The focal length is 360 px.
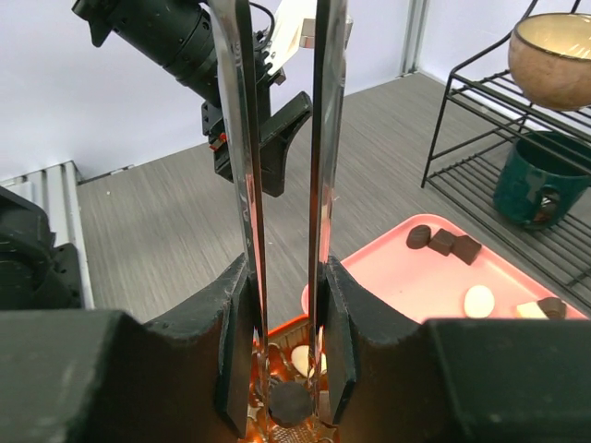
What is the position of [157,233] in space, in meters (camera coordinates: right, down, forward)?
(-0.188, 0.017, 0.486)

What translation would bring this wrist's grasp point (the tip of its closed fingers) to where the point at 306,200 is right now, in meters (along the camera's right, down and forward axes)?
(0.016, -0.047, 0.363)

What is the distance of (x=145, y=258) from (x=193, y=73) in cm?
26.5

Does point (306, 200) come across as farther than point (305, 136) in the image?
No

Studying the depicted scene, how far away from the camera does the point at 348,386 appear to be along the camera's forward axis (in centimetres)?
6.2

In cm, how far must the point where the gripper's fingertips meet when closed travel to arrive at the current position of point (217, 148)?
20.4

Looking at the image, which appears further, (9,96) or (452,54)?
(452,54)

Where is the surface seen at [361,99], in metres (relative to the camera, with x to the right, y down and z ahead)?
(0.126, -0.238, 0.703)

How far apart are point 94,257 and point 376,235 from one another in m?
0.364

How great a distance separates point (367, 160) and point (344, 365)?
524 millimetres

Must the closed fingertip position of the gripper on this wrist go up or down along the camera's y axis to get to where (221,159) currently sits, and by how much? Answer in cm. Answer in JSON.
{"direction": "up", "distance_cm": 7.2}

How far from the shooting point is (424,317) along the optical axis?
0.374 metres

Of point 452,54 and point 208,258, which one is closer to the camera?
point 208,258

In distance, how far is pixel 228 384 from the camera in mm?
71

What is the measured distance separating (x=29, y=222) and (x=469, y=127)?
632 millimetres

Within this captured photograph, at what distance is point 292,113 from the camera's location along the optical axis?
0.933 feet

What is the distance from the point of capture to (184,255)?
1.503ft

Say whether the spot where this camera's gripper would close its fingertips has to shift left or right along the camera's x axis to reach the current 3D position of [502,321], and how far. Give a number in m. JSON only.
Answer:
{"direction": "right", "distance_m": 0.022}

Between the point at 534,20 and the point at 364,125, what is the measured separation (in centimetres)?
29.1

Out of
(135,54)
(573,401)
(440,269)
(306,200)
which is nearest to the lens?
(573,401)

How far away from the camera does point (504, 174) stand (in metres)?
0.429

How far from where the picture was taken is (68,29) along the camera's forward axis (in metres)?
0.502

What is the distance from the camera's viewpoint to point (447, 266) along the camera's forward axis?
1.367 feet

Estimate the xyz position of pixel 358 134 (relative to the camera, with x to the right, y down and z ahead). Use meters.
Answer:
(0.106, -0.149, 0.620)

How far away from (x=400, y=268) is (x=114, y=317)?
0.412 m

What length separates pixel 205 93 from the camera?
0.299 m

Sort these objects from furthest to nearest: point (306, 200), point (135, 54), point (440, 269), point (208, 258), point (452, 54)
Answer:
point (452, 54) > point (135, 54) > point (306, 200) > point (208, 258) > point (440, 269)
